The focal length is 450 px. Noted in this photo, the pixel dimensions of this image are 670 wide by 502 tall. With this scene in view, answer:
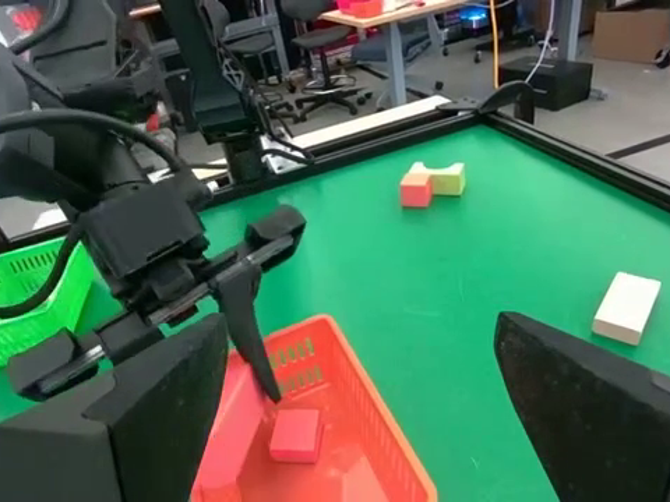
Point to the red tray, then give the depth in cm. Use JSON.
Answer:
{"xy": [328, 377], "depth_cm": 33.1}

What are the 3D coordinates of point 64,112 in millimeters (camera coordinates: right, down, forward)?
(-123, -63, 199)

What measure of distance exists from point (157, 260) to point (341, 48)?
134.14 inches

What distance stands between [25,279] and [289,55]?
323.5cm

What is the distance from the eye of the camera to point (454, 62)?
3396 millimetres

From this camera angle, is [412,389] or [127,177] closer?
[127,177]

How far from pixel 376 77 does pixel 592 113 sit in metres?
1.57

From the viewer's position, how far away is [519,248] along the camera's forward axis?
1.416 feet

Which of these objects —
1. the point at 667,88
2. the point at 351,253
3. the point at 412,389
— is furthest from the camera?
the point at 667,88

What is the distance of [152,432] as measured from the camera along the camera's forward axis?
0.07m

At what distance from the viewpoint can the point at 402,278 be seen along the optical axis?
0.43 meters

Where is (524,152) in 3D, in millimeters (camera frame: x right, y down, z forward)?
(239, -125, 583)

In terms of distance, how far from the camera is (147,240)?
209mm

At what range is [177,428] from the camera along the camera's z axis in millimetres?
77

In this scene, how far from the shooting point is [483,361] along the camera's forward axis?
33.5 centimetres

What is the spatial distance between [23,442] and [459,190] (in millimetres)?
517

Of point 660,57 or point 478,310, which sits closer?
point 478,310

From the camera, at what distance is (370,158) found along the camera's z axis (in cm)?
64.9
